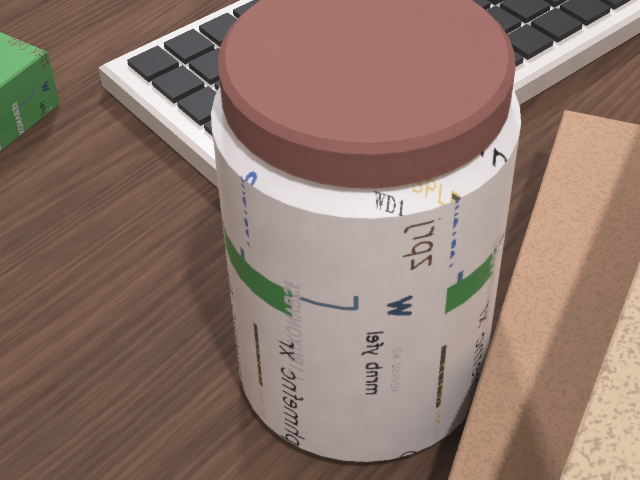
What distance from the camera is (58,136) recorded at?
1.561 ft

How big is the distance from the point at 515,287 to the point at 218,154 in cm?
11.8

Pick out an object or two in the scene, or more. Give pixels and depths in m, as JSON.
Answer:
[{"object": "jar", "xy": [364, 214], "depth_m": 0.276}]

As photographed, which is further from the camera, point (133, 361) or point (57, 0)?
point (57, 0)

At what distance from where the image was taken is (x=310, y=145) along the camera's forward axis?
0.27 m

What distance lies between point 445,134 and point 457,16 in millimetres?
48

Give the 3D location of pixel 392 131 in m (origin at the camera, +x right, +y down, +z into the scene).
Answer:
(0.017, -0.026, 0.268)

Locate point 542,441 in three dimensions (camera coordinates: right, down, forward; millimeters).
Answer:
(64, 58, 322)

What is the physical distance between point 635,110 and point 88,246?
0.779 ft

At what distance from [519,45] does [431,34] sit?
0.20 meters

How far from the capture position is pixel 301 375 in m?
0.33

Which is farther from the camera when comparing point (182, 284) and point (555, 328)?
point (182, 284)

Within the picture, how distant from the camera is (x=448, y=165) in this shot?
275mm

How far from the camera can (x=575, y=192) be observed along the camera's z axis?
394 millimetres

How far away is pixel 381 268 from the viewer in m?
0.29

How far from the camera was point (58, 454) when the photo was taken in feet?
1.20

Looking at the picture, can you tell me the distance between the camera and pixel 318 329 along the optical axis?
1.018ft
